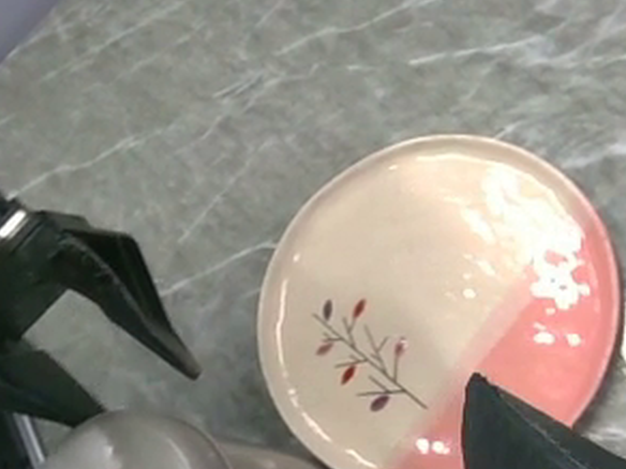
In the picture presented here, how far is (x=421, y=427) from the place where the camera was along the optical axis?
0.465 meters

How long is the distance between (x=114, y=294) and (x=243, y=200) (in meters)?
0.218

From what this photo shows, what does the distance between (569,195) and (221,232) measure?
23.0 cm

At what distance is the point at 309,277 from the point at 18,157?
0.316m

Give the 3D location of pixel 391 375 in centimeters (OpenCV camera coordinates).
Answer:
(4.4, 8.1, 48.3)

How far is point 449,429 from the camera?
457 millimetres

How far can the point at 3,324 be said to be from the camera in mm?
391

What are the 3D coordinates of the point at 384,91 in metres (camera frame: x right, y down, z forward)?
(0.046, -0.092, 0.562)

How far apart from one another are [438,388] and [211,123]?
0.872 ft

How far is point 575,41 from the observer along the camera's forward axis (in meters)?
0.515

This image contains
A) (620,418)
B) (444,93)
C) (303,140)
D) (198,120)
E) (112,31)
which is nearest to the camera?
(620,418)

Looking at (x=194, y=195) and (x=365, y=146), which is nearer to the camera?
(x=365, y=146)

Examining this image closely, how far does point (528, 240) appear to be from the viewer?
47.5cm

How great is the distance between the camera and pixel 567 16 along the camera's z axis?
0.523m

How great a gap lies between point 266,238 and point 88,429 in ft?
0.729

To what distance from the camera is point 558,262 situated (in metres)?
0.463

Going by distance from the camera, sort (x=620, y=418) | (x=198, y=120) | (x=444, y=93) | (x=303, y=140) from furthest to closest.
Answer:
1. (x=198, y=120)
2. (x=303, y=140)
3. (x=444, y=93)
4. (x=620, y=418)

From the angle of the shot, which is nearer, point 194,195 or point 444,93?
point 444,93

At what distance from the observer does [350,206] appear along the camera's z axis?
0.533 meters

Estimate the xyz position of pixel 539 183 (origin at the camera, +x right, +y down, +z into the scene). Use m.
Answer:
(0.125, -0.028, 0.484)

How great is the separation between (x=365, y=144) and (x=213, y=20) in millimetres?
182

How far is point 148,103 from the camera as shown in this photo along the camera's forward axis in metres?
0.653

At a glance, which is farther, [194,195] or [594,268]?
[194,195]
